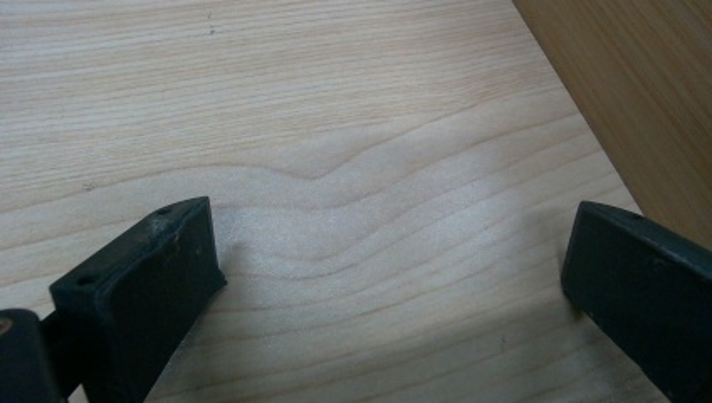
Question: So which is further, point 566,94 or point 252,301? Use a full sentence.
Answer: Of the two, point 566,94 and point 252,301, the farther is point 566,94.

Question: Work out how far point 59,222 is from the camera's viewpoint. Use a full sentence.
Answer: The distance between the camera and point 59,222 comes out to 10.4 centimetres.

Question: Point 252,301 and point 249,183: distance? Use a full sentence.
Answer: The direct distance between point 252,301 and point 249,183 works out to 3.5 centimetres.

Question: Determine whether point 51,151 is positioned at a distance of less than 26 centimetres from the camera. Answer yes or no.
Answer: Yes.

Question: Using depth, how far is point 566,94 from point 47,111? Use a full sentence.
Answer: Measured in 3D, the distance from point 566,94 to point 47,111 is 17.6 centimetres.

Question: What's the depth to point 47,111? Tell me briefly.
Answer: The depth of point 47,111 is 12.0 centimetres.

